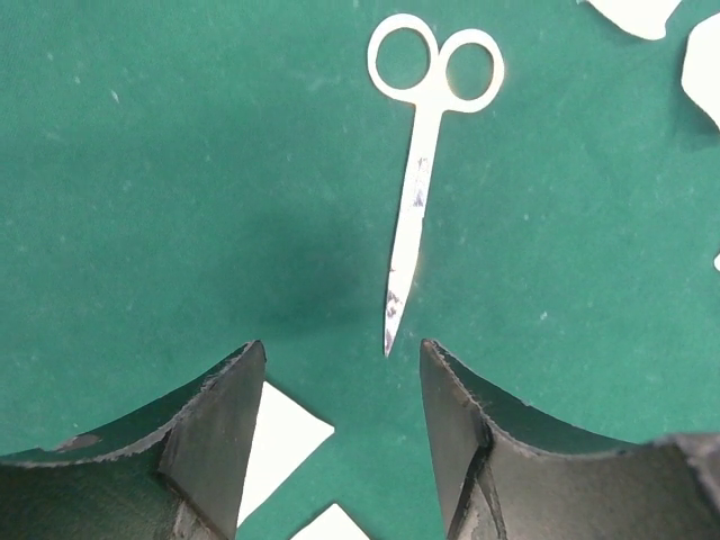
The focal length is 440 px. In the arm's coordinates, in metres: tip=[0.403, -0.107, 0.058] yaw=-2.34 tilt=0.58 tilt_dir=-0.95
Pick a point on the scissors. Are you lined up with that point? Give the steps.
Scissors: pixel (431, 96)
Going straight down, the gripper lands at: (335, 305)
Error right in the image ≈ 0.038 m
Error up in the image ≈ 0.084 m
Image right, in the arm's axes = (cos(yaw), sin(yaw)) = (cos(-2.34), sin(-2.34)) = (-0.696, -0.718)
Image up, in the arm's axes = (-sin(yaw), cos(yaw)) = (0.718, -0.696)
Move = error right × image right + error up × image up = 0.038 × (-0.696, -0.718) + 0.084 × (0.718, -0.696) = (0.034, -0.086) m
Target = tip + move = (0.403, -0.107) + (0.034, -0.086) = (0.437, -0.193) m
Distance to move = √(0.034² + (-0.086)²) = 0.092 m
Lined up (within 0.02 m)? 0.092 ≥ 0.02, so no
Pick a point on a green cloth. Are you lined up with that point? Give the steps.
Green cloth: pixel (204, 154)
Going straight down, the gripper lands at: (335, 305)
Error right in the image ≈ -0.048 m
Error up in the image ≈ 0.062 m
Image right, in the arm's axes = (cos(yaw), sin(yaw)) = (cos(-2.34), sin(-2.34)) = (-0.696, -0.718)
Image up, in the arm's axes = (-sin(yaw), cos(yaw)) = (0.718, -0.696)
Move = error right × image right + error up × image up = -0.048 × (-0.696, -0.718) + 0.062 × (0.718, -0.696) = (0.078, -0.009) m
Target = tip + move = (0.403, -0.107) + (0.078, -0.009) = (0.481, -0.116) m
Distance to move = √(0.078² + (-0.009)²) = 0.079 m
Lined up (within 0.02 m)? 0.079 ≥ 0.02, so no
